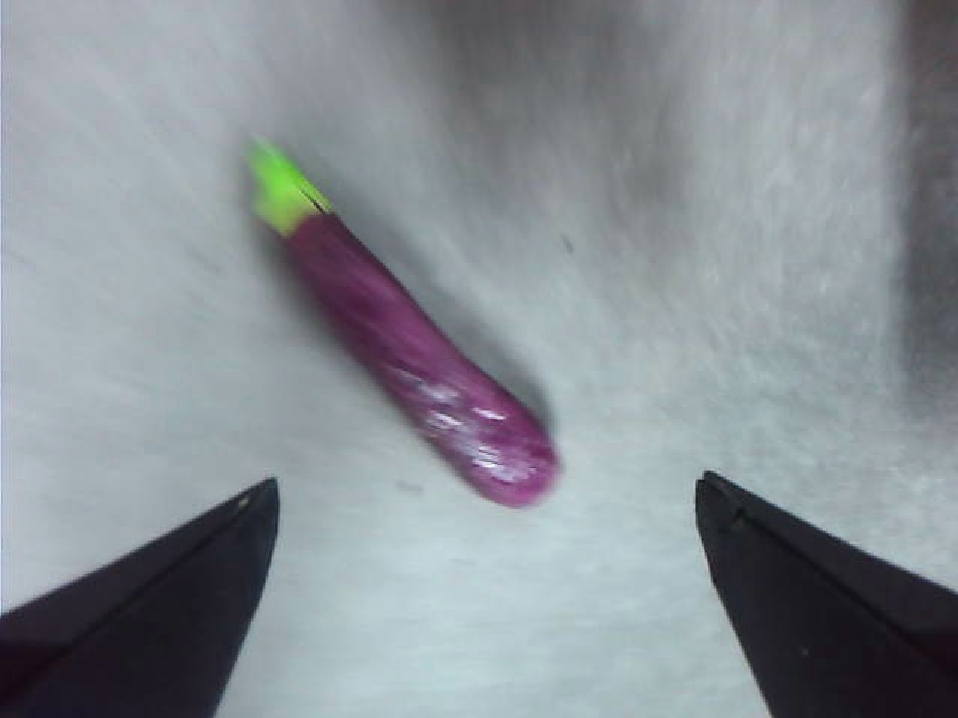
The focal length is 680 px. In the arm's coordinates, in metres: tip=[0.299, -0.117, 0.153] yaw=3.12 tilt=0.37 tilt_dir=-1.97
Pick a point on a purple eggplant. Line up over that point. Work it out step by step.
Purple eggplant: at (481, 427)
Where the gripper would land: (445, 430)
Offset right in the picture ≈ 0.013 m
Offset up in the picture ≈ 0.001 m
Picture right, in the arm's axes = (cos(yaw), sin(yaw)) = (cos(3.12), sin(3.12)) = (-1.000, 0.022)
Picture up, in the arm's axes = (-sin(yaw), cos(yaw)) = (-0.022, -1.000)
Move = offset right × picture right + offset up × picture up = 0.013 × (-1.000, 0.022) + 0.001 × (-0.022, -1.000) = (-0.013, -0.001) m
Goal = tip + move = (0.299, -0.117) + (-0.013, -0.001) = (0.286, -0.118) m
Length of the move = √((-0.013)² + (-0.001)²) = 0.013 m
Already lined up (within 0.02 m)? 0.013 < 0.02, so yes
